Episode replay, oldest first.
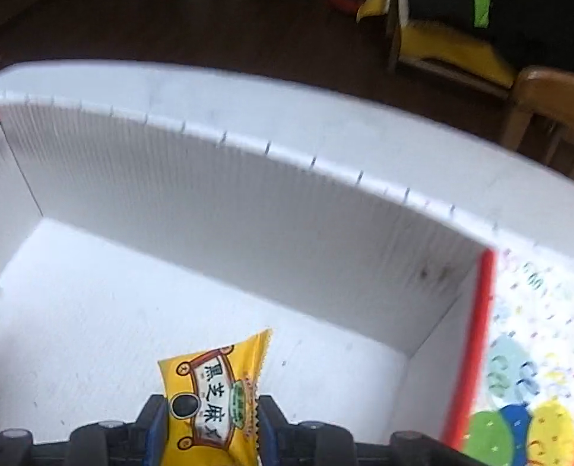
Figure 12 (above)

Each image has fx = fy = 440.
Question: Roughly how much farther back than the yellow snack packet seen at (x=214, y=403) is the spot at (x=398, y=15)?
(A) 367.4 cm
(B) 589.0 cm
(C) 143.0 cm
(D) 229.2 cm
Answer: C

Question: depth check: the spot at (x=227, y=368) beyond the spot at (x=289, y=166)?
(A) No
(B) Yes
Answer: A

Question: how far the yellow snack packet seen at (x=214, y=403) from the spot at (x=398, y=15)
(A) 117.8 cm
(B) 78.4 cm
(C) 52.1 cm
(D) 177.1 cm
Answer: D

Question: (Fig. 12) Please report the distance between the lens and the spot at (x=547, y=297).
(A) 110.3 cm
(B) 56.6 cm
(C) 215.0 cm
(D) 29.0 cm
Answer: D

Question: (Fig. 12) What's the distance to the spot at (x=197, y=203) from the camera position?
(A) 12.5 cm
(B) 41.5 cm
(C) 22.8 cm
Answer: C

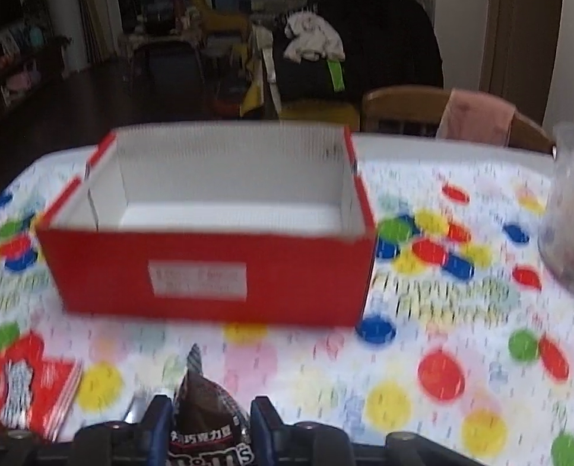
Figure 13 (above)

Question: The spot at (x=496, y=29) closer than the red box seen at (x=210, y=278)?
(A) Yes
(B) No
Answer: B

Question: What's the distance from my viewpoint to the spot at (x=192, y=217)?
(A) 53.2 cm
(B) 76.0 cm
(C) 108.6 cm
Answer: A

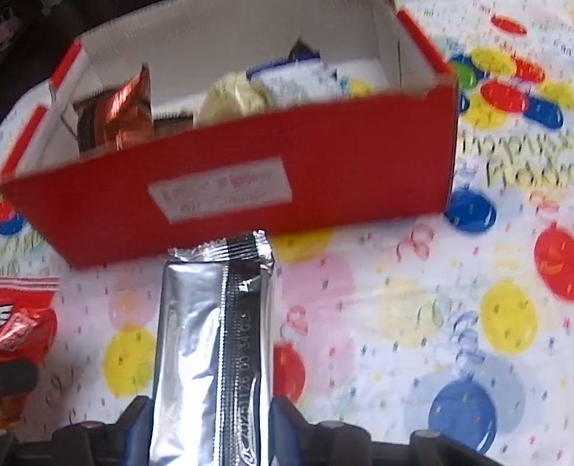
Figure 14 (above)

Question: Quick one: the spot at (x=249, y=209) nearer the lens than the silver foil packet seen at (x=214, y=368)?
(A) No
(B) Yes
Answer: A

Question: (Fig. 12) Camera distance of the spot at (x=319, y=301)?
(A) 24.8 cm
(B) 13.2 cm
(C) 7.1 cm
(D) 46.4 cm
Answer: A

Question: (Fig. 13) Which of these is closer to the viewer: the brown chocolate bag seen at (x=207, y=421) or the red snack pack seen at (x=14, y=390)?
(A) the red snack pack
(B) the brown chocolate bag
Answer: B

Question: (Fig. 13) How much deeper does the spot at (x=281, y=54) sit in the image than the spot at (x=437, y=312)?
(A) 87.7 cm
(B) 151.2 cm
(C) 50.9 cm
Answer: B

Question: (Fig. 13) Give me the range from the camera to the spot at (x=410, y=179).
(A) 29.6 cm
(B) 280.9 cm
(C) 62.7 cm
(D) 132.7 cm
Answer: C

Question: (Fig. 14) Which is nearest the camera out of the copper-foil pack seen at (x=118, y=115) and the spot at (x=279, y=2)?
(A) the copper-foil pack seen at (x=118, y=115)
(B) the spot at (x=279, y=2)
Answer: A

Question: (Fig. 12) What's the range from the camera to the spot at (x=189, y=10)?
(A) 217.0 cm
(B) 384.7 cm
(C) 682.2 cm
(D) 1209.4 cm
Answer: A

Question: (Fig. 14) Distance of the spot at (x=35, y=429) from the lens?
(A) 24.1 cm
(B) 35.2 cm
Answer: A

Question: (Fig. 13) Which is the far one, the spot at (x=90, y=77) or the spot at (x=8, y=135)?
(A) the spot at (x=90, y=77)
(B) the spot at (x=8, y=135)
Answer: A

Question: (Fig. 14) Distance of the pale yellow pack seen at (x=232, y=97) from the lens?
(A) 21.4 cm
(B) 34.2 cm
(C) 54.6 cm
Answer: B

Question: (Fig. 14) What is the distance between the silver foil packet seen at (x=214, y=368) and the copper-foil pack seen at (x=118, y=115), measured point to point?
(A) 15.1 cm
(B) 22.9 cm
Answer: B

